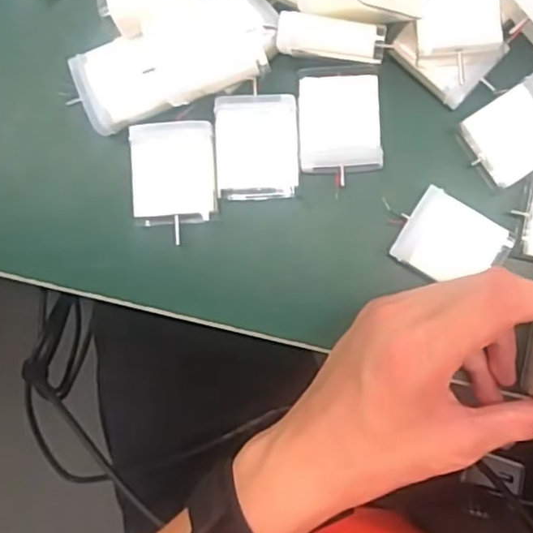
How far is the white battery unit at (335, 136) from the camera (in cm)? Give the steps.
Edge pixels: (340, 74), (340, 186)
Real size ≈ 5.7 cm
Apparent size = 186 − 74 = 112 px
Focal length ≈ 650 px
Distance from the camera = focal length × real size ÷ apparent size = 650 × 5.7 ÷ 112 = 33.1 cm
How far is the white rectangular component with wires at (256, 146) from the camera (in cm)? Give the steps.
Edge pixels: (253, 93), (253, 200)
Real size ≈ 5.5 cm
Apparent size = 200 − 93 = 107 px
Distance from the camera = focal length × real size ÷ apparent size = 650 × 5.5 ÷ 107 = 33.4 cm
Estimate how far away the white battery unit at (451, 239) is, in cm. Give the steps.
Edge pixels: (414, 206), (501, 260)
Real size ≈ 5.2 cm
Apparent size = √((501 − 414)² + (260 − 206)²) = 102 px
Distance from the camera = focal length × real size ÷ apparent size = 650 × 5.2 ÷ 102 = 33.1 cm
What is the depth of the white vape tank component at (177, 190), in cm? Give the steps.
Edge pixels: (174, 121), (174, 244)
Real size ≈ 6.3 cm
Apparent size = 244 − 121 = 123 px
Distance from the camera = focal length × real size ÷ apparent size = 650 × 6.3 ÷ 123 = 33.3 cm
